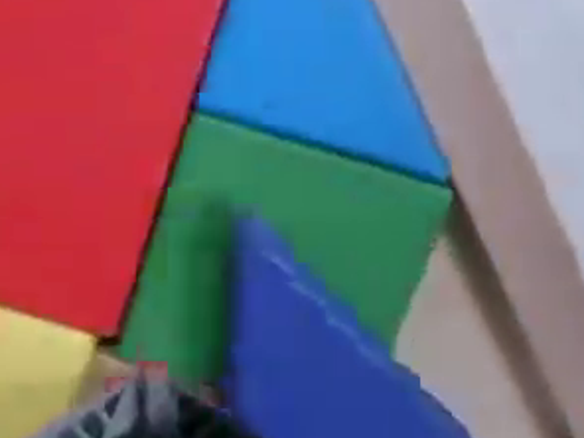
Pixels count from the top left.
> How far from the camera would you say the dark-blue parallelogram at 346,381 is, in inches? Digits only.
4.3
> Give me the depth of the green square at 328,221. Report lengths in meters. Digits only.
0.113
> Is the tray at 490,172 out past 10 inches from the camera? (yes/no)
no
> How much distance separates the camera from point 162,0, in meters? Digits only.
0.107
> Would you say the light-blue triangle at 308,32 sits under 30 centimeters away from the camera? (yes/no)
yes
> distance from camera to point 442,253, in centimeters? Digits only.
12.4
